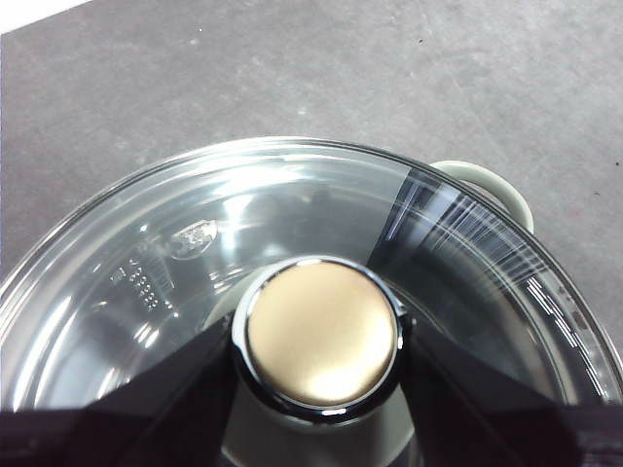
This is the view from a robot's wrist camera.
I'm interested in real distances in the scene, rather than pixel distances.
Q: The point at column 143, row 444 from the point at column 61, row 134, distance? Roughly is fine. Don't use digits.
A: Forty centimetres
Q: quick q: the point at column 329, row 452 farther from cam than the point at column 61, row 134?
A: No
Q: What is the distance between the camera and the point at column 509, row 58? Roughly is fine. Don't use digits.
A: Fifty-two centimetres
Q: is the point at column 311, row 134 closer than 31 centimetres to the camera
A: No
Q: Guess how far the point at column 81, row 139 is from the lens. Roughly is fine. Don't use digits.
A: Forty centimetres
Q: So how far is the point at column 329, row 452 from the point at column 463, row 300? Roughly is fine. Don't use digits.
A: Twelve centimetres
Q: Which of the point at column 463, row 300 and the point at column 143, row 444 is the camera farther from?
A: The point at column 463, row 300
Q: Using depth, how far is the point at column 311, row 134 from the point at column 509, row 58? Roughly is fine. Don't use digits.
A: Twenty-seven centimetres
